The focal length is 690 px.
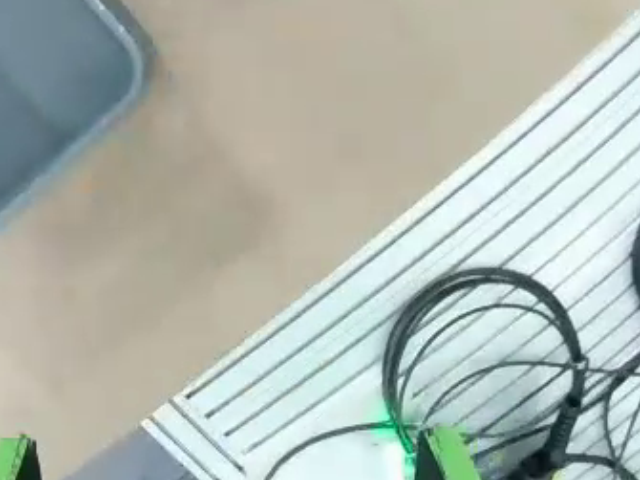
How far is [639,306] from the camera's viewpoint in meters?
0.69

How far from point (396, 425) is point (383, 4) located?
0.41 m

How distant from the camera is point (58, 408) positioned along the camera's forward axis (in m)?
0.51

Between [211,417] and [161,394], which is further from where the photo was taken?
[211,417]

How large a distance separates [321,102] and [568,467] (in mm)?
539

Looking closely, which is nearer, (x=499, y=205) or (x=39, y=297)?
(x=39, y=297)

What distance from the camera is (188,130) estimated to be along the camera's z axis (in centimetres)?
45.3

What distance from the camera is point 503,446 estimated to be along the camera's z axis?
27.14 inches

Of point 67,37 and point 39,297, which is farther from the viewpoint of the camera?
point 39,297

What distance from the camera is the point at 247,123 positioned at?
1.491ft

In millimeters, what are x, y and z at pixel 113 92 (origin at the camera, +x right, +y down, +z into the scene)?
(-135, -98, 435)

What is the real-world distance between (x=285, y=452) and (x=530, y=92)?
443 mm

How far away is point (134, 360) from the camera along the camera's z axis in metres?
0.51

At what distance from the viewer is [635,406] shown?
2.375ft

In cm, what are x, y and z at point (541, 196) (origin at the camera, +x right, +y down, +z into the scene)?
(21.4, -4.1, 64.0)

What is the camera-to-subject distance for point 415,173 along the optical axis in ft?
1.56

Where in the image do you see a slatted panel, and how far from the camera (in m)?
(568, 190), 0.642 m

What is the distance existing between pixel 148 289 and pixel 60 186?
98 mm
